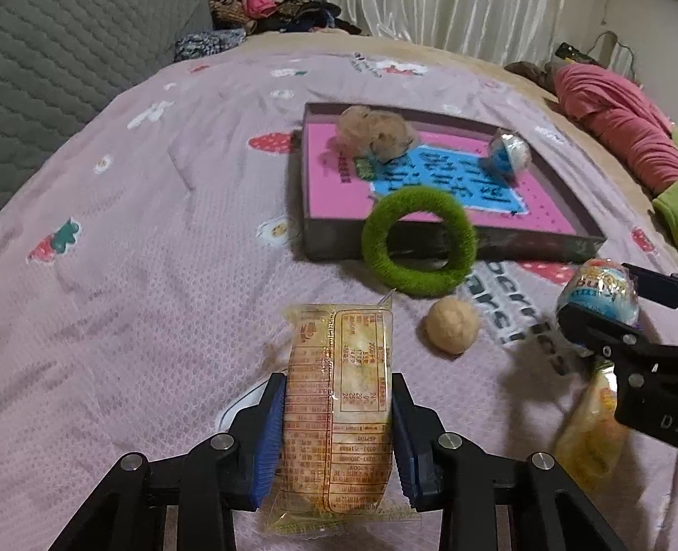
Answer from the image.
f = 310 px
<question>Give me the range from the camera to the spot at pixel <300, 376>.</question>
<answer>10.6 cm from the camera.</answer>
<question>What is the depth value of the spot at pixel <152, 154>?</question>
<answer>The spot at pixel <152, 154> sits about 29.7 cm away.</answer>
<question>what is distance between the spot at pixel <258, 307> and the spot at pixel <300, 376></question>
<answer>I get 8.5 cm.</answer>
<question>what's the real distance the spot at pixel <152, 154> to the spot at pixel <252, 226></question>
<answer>They're about 19.5 cm apart.</answer>
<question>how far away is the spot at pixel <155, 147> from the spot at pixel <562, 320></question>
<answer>I'd say 42.0 cm.</answer>
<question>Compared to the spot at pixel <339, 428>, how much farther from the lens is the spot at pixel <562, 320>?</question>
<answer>Approximately 3.8 cm.</answer>
